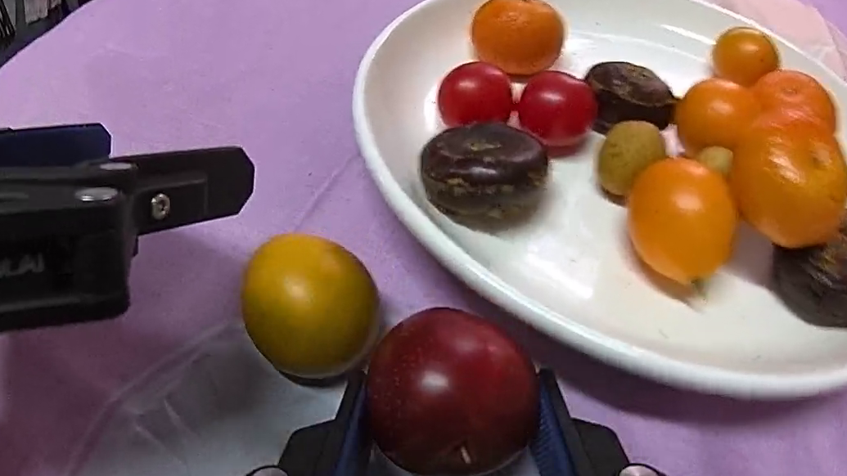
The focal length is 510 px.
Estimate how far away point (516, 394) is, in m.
0.100
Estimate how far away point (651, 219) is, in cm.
14.2
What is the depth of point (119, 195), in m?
0.061
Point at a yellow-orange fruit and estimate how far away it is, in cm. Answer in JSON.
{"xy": [309, 303], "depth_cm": 12.0}
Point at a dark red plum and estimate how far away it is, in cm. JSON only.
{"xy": [451, 391], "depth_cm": 9.7}
